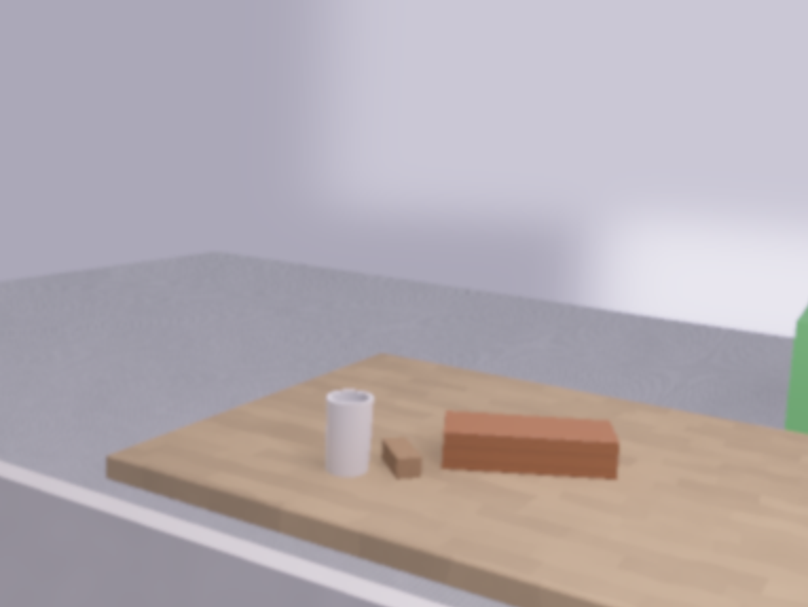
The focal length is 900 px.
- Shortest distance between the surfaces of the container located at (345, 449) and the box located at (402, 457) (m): 0.022
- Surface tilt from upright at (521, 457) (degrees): 0
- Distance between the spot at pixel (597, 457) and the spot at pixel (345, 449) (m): 0.297
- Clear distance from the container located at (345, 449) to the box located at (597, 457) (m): 0.085
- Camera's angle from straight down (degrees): 79
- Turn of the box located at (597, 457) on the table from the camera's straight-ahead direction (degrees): 86
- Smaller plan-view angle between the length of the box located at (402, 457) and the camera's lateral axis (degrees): 74
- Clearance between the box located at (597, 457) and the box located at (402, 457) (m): 0.031
